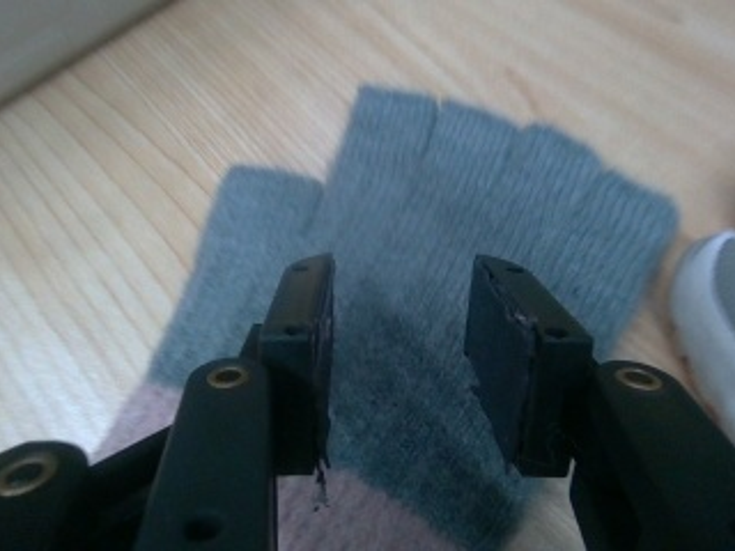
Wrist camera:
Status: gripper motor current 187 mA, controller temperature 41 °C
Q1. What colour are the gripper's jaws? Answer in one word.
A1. Black

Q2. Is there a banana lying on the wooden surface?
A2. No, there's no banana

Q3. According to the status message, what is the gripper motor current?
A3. 187 mA

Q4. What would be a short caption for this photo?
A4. Fingerless glove beneath a robot gripper

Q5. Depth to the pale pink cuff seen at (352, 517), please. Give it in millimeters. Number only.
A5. 110

